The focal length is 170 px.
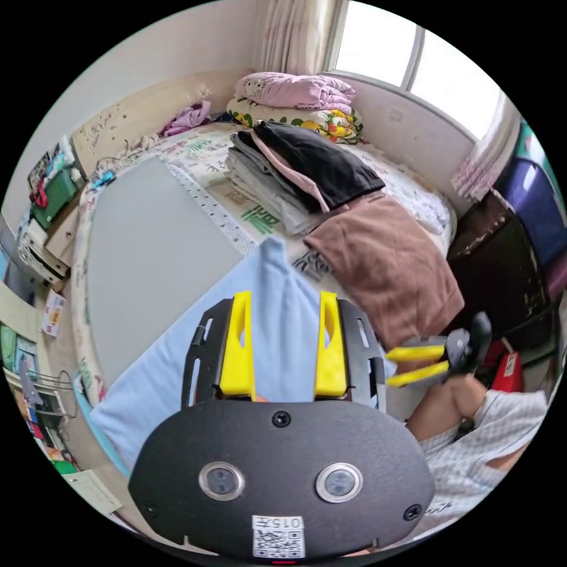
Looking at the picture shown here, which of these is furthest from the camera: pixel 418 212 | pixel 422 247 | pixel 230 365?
pixel 418 212

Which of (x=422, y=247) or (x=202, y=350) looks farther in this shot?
(x=422, y=247)

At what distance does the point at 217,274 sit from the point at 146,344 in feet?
0.741

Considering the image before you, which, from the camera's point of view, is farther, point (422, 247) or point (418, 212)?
point (418, 212)

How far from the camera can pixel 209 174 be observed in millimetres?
548

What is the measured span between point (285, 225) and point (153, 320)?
402 millimetres

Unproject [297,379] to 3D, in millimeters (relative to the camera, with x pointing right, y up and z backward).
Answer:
(21, -159, -266)

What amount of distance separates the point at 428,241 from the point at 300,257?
378 millimetres

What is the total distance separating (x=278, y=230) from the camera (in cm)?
44.0

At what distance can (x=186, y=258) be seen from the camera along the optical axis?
360 mm

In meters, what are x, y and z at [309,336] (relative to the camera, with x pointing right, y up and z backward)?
(0.046, -0.093, -0.310)

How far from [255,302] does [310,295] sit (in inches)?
4.80

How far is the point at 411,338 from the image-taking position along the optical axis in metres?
0.311

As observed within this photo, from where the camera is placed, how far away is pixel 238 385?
6.1 centimetres

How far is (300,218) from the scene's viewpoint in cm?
41.5

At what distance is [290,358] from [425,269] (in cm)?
39.0

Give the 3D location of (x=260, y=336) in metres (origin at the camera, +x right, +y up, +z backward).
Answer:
(-0.047, -0.089, -0.297)

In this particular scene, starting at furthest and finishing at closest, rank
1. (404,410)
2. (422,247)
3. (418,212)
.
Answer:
(418,212) → (422,247) → (404,410)

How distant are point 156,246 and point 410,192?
120.7 centimetres

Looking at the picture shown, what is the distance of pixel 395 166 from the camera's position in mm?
885

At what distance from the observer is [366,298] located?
1.139 feet

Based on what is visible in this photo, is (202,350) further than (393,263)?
No

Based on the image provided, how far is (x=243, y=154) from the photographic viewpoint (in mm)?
442
